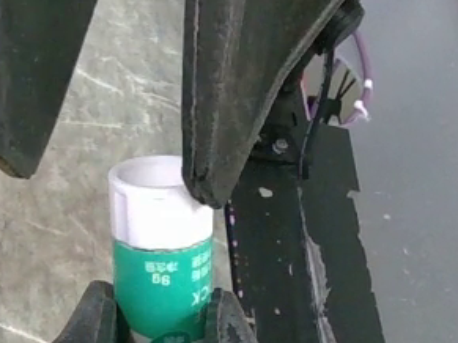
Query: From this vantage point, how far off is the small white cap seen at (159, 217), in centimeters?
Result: 11.9 cm
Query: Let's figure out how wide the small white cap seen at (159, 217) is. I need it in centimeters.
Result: 1.6 cm
